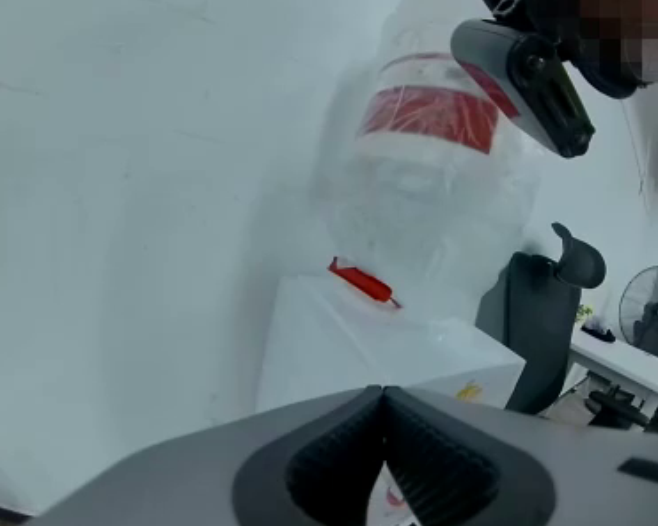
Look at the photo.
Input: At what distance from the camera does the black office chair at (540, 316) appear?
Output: 69.1 cm.
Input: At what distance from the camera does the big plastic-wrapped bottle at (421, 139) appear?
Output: 22.6 cm.
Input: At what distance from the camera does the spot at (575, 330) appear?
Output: 107.6 cm.
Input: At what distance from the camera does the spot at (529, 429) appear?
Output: 5.8 cm.
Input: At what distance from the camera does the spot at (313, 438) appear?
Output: 7.1 cm.
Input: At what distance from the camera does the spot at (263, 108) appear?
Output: 34.5 cm.
